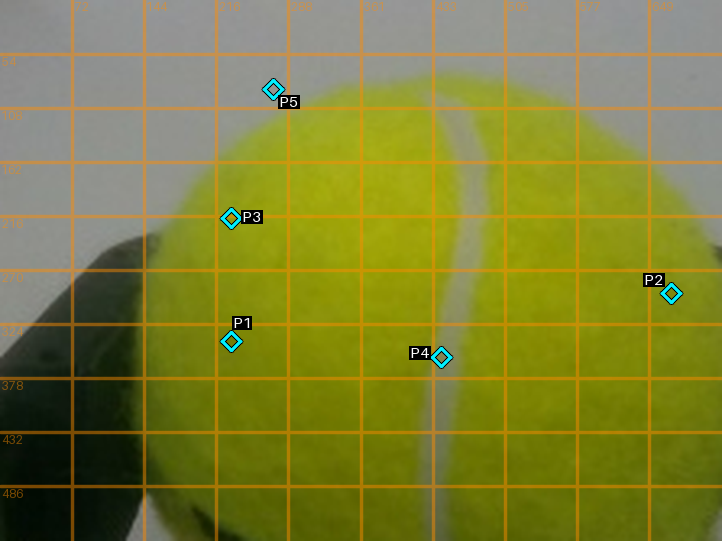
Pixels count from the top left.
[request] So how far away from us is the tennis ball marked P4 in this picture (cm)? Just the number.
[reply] 6
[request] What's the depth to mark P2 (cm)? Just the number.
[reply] 7
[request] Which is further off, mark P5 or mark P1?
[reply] mark P5
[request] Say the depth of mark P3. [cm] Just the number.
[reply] 7
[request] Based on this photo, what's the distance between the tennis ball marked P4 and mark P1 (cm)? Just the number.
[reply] 2
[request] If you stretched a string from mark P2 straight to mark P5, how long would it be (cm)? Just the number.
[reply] 20
